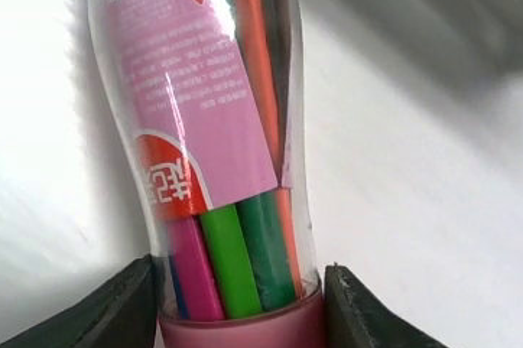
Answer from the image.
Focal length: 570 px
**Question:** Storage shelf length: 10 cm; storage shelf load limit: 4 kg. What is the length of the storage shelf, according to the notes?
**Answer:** 10 cm

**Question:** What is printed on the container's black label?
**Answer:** The label is pink, not black; it has pale printed characters.

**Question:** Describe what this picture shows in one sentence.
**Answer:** A clear container with a pink base and a pink label, holding colored pens or pencils, is gripped by dark fingers above a pale surface.

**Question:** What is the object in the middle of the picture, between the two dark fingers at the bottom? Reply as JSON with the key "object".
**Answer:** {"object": "clear container of colored pens or pencils"}

